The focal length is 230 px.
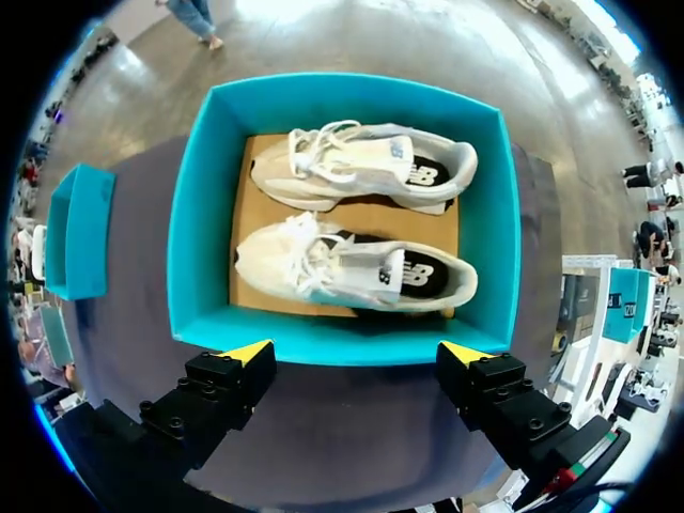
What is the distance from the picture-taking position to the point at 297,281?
8.79 inches

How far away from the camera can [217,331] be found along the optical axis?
20.0 centimetres

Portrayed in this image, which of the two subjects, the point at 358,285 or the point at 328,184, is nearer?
the point at 358,285

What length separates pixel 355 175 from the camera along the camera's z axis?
0.220m

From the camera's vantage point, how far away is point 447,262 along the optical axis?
0.784 feet

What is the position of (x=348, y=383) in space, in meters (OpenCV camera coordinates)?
(-0.013, 0.193, 0.325)

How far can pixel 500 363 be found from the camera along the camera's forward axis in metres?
0.072

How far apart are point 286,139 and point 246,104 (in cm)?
8.3

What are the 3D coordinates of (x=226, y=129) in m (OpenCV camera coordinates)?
(-0.179, -0.181, 0.229)

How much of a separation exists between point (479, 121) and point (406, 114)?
3.96 inches

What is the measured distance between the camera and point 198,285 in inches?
8.64

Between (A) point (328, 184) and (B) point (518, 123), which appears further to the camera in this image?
(B) point (518, 123)

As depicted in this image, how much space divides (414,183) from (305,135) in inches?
6.06

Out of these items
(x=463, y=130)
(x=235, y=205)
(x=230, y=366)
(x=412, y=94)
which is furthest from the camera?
(x=235, y=205)

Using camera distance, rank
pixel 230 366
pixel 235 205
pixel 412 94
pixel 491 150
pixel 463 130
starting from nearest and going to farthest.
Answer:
pixel 230 366
pixel 412 94
pixel 491 150
pixel 463 130
pixel 235 205

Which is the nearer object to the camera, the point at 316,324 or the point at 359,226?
the point at 316,324

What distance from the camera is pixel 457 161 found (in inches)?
9.08

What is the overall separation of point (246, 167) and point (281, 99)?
0.129 m

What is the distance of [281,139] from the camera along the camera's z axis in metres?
0.306

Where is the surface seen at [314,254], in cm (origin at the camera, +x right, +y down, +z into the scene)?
(-4.3, -0.8, 22.7)

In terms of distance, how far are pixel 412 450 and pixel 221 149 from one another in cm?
62.4

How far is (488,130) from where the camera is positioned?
0.729 feet

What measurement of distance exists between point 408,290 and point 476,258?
10.6 cm
